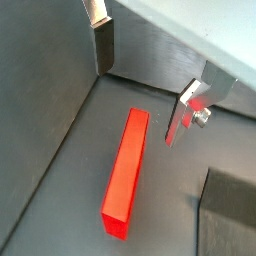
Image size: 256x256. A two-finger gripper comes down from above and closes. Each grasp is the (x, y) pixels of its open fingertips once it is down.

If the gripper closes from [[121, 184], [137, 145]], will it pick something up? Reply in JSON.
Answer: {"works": false, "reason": "too_narrow"}

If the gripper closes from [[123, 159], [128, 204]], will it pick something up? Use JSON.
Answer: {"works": false, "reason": "too_narrow"}

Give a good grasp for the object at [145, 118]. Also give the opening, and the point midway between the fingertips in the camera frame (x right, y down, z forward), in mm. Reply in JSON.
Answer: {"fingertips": [[109, 164], [146, 178]], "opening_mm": 47, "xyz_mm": [3, 39, 189]}

